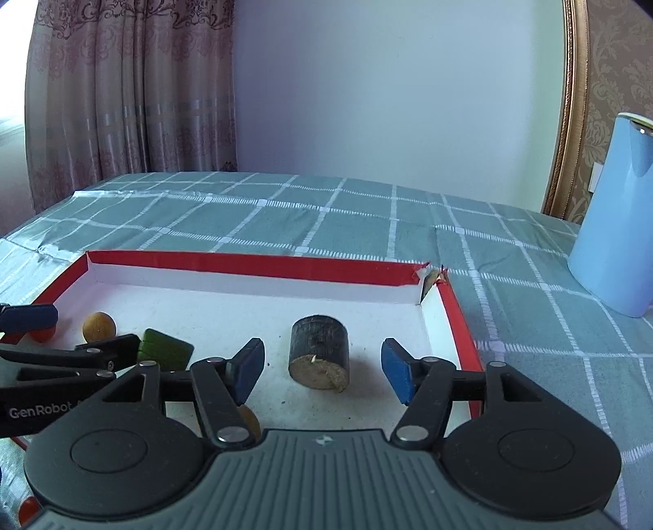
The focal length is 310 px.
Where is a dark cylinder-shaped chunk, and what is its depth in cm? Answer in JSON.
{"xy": [318, 361], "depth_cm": 15.4}
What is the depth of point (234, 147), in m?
1.256
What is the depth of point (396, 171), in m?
1.001
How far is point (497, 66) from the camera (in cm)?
65.9
